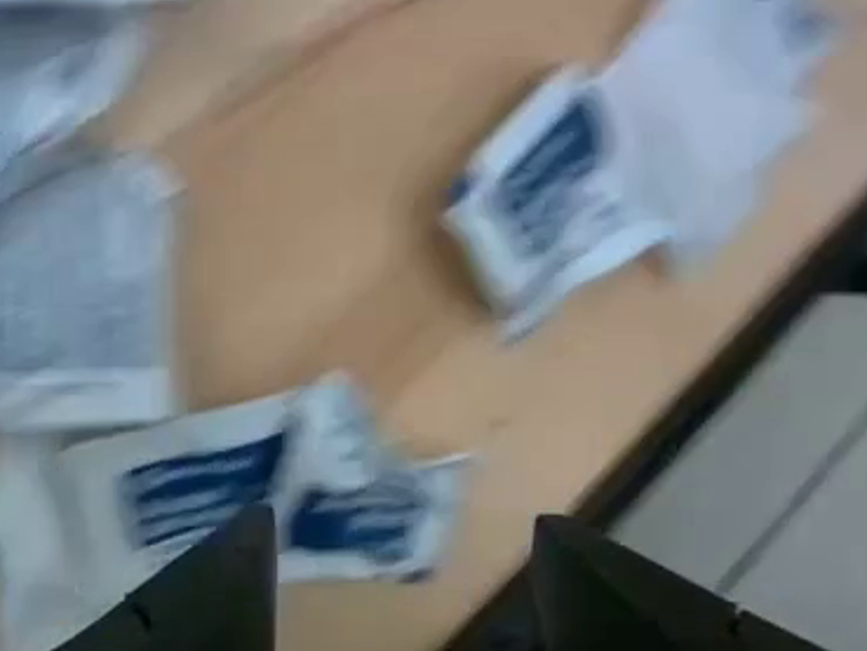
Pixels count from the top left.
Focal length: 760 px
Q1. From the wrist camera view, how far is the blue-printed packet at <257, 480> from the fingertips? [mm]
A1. 46 millimeters

